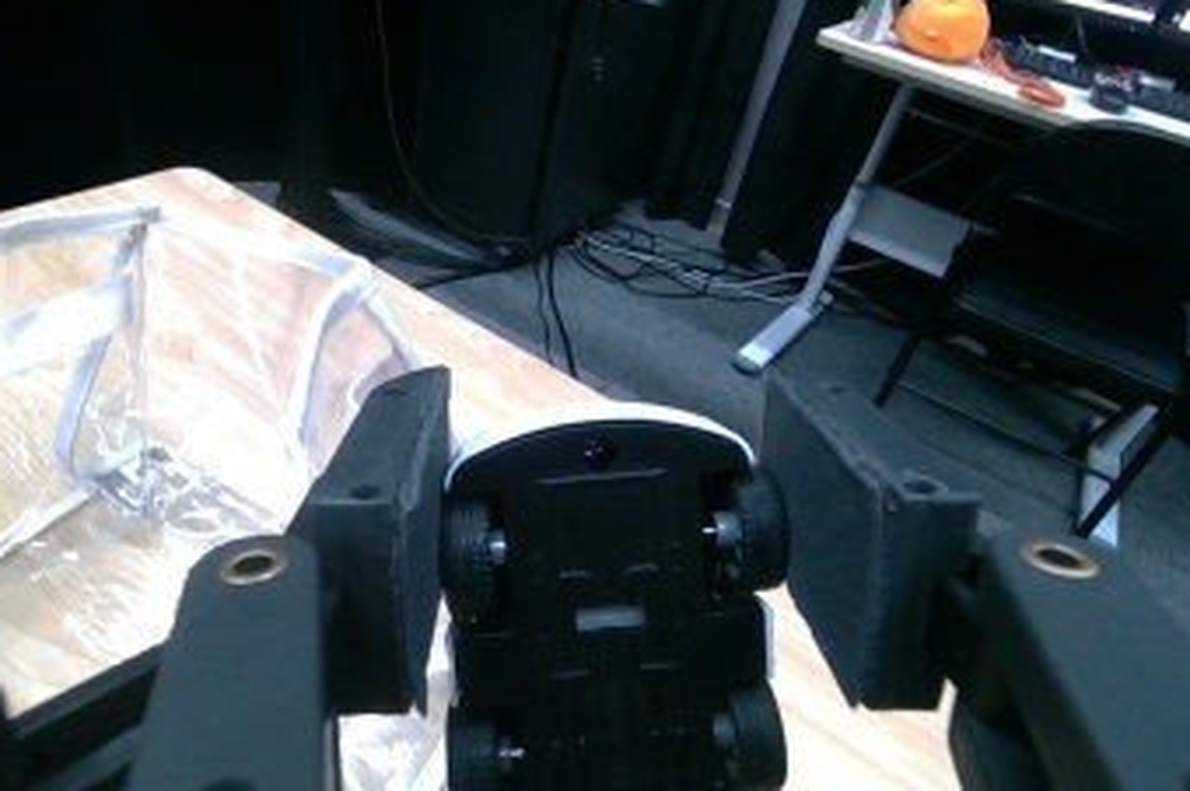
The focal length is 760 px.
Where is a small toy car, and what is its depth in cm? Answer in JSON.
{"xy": [607, 589], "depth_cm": 9.2}
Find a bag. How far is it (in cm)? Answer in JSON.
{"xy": [8, 372], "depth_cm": 32.8}
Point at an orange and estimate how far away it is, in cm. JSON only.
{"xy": [939, 22], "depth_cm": 123.1}
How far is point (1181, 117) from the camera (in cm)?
125.1
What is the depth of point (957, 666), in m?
0.068
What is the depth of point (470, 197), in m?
1.693
